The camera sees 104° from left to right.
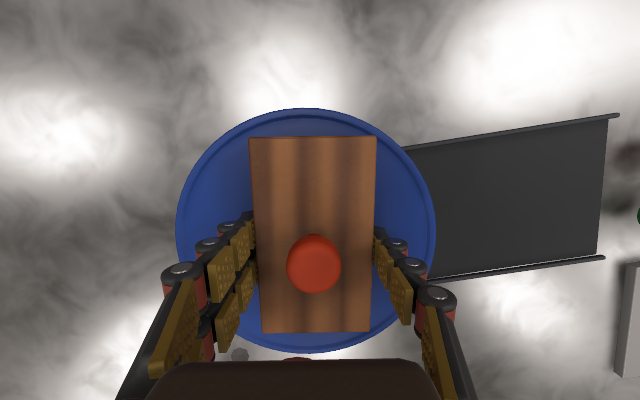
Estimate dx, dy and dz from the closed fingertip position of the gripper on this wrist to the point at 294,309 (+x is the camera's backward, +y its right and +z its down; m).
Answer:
(-0.001, -0.013, 0.039)

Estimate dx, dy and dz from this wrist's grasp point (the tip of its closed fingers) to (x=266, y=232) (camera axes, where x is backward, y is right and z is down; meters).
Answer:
(0.011, -0.029, -0.013)

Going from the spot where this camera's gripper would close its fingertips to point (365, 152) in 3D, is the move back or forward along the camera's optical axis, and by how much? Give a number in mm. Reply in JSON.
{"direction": "back", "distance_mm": 21}

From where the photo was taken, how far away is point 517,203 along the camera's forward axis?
271 mm

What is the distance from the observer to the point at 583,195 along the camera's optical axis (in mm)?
269

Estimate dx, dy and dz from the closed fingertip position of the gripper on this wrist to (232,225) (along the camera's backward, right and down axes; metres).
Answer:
(0.020, -0.047, -0.018)

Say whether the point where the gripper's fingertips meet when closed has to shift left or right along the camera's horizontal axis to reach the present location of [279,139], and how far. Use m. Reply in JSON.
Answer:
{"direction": "left", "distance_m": 0.019}

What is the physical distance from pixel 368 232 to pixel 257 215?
68mm

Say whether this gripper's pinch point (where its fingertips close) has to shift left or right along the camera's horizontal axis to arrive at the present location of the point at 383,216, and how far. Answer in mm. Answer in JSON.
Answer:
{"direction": "right", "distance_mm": 53}

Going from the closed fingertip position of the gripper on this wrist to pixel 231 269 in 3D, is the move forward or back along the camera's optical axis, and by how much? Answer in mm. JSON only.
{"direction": "back", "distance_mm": 47}

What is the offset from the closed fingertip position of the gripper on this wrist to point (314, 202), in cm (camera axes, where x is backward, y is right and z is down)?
(1.5, 0.0, -3.1)

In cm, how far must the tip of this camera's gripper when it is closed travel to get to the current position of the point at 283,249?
2.1

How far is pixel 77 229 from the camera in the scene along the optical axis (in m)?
0.286

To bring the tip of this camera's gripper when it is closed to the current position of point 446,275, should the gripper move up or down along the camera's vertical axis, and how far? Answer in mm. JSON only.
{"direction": "down", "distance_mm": 54}

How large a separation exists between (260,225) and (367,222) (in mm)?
65

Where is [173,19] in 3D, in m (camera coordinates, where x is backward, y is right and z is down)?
(-0.242, -0.140, -0.173)

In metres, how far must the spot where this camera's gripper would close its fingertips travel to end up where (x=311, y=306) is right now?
0.037

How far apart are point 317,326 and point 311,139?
122mm

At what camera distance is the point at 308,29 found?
0.803ft

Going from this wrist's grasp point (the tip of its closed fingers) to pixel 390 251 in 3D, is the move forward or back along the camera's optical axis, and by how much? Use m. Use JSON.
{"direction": "back", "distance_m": 0.025}
